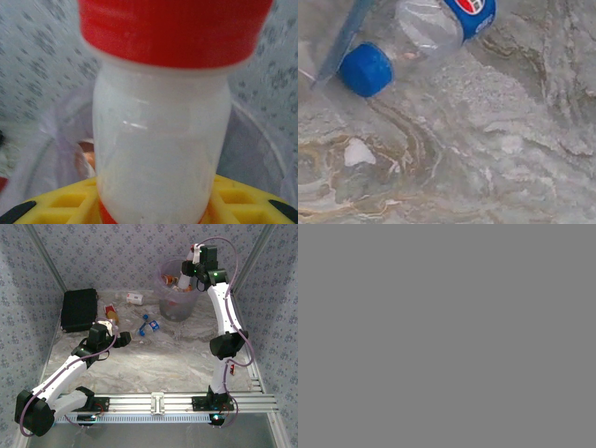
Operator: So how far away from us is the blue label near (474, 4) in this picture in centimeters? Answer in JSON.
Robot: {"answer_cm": 30.3}
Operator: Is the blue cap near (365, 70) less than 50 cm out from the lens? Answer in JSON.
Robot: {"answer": true}
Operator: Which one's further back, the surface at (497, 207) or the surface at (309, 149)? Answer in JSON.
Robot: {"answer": "surface at (497, 207)"}
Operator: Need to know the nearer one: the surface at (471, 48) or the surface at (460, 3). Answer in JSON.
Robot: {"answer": "surface at (460, 3)"}
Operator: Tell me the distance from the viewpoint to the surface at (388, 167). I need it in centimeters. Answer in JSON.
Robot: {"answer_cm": 29.2}
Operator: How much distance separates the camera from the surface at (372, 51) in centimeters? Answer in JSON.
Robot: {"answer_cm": 27.0}
